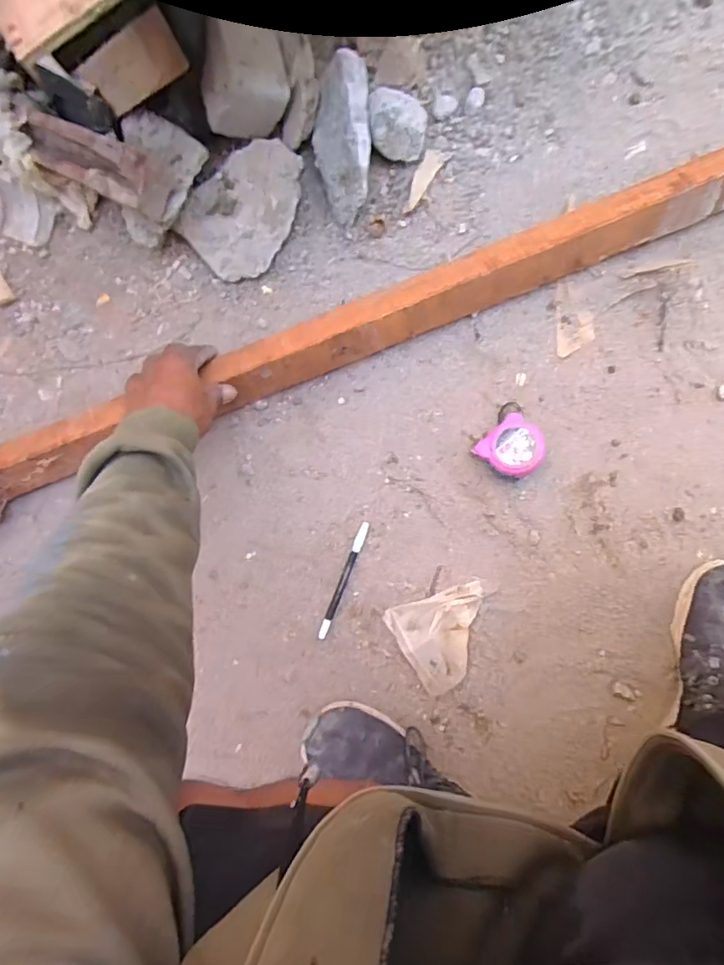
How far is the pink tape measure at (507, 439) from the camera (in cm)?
58.5
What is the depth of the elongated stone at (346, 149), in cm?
58.1
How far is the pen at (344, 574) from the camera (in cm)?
60.3
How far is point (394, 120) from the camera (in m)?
0.57
